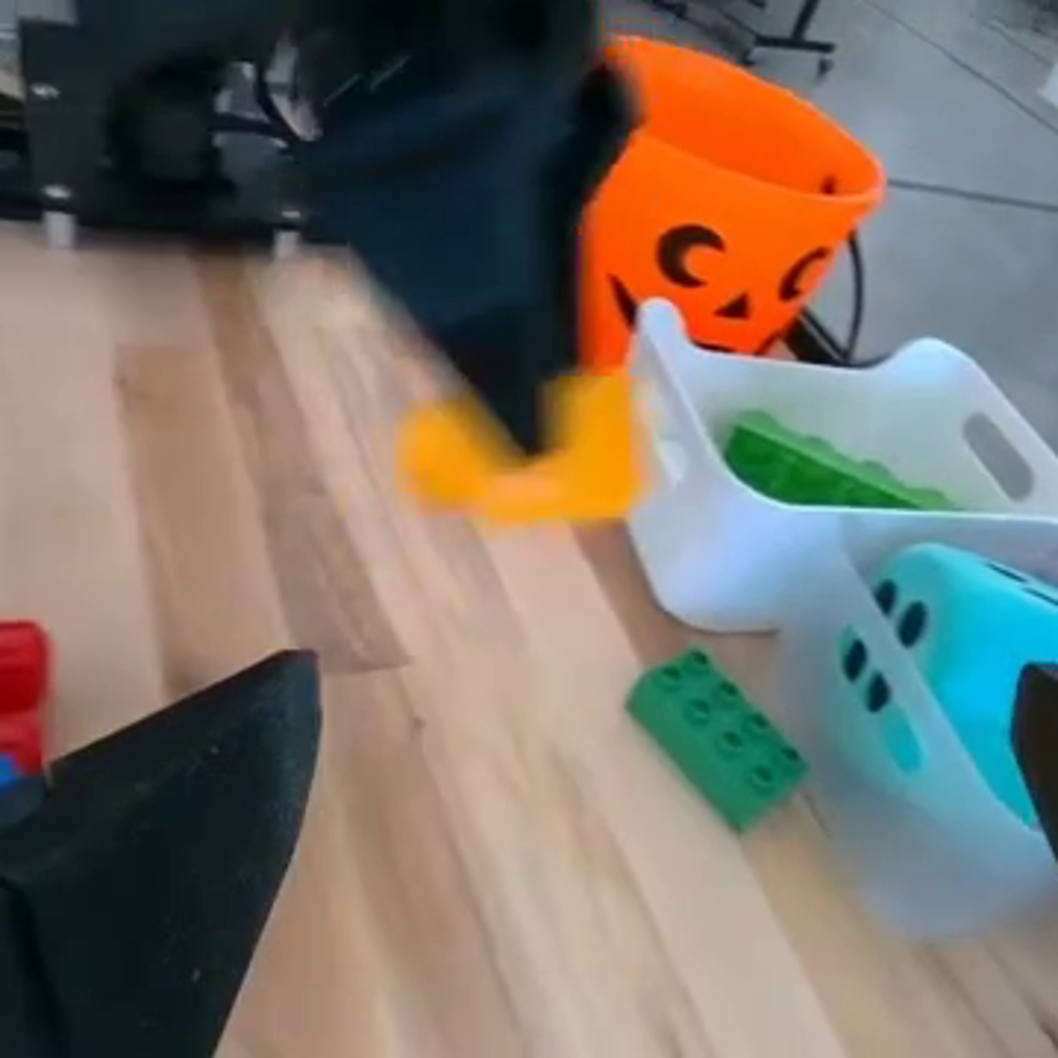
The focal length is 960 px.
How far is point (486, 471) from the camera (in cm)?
22.6
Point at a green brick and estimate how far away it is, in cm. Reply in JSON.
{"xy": [721, 739], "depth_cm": 33.9}
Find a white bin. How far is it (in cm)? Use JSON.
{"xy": [918, 412], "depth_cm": 50.4}
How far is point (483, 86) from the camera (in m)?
0.163
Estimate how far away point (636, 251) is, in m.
0.459
